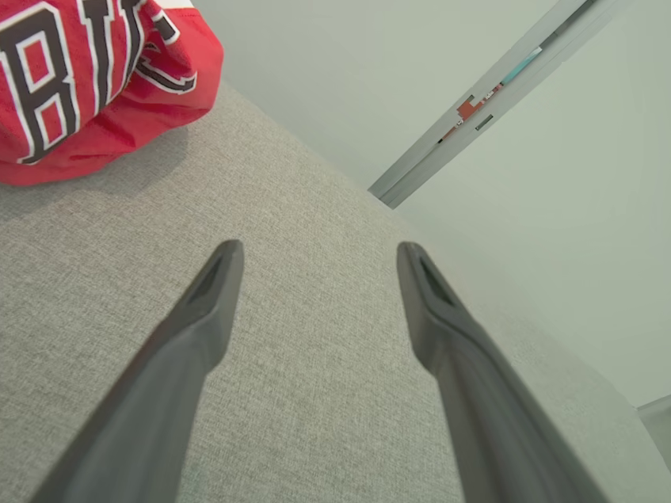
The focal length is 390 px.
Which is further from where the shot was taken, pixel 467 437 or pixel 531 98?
pixel 531 98

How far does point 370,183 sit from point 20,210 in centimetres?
65.9

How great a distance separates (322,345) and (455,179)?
602 millimetres

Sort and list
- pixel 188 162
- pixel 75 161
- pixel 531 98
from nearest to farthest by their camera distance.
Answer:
1. pixel 75 161
2. pixel 188 162
3. pixel 531 98

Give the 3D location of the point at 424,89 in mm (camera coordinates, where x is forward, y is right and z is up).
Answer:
(668, 153, 282)

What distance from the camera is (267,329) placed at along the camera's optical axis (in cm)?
23.3

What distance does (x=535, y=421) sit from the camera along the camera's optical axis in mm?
65

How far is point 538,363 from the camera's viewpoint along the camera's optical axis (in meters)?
0.476

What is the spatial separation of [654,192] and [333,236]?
0.732m

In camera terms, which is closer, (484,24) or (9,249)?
(9,249)

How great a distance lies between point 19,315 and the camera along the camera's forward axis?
154 millimetres

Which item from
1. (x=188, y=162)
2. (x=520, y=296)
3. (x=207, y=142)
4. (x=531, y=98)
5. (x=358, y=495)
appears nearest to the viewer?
(x=358, y=495)

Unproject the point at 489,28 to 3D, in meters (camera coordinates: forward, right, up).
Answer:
(0.606, 0.244, 0.353)

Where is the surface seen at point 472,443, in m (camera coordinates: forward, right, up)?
(0.066, 0.022, -0.031)

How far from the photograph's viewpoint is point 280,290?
0.850ft

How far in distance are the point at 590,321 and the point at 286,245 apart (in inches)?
36.74

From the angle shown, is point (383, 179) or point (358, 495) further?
point (383, 179)

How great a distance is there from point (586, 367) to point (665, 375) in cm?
63.6

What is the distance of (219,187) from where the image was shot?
280mm

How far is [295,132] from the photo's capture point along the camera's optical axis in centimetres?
73.2

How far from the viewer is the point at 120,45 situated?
0.497ft

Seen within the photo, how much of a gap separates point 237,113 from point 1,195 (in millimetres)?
240

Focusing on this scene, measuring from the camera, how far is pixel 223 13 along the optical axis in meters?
0.614
